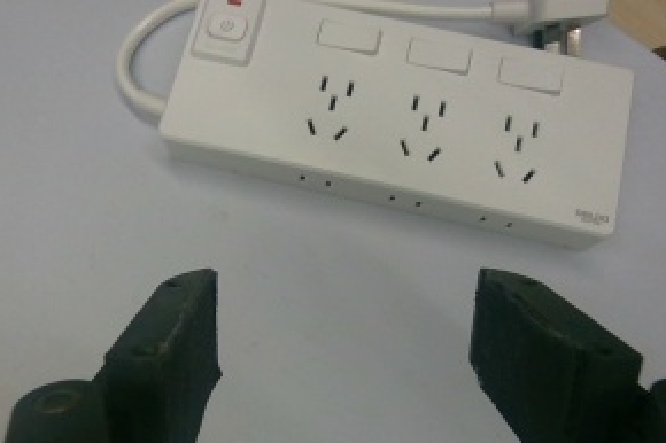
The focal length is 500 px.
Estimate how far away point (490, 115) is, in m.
0.229
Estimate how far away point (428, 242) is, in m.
0.243
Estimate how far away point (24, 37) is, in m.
0.268
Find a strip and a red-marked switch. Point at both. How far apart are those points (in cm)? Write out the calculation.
Strip: pixel (412, 118), depth ≈ 22.9 cm
Red-marked switch: pixel (223, 26), depth ≈ 23.9 cm
Gap in the image plane ≈ 10.0 cm
Depth gap = 23.9 - 22.9 = 1.0 cm
Distance = √(gap in the image plane² + depth gap²) = √(10.0² + 1.0²) = 10.0 cm
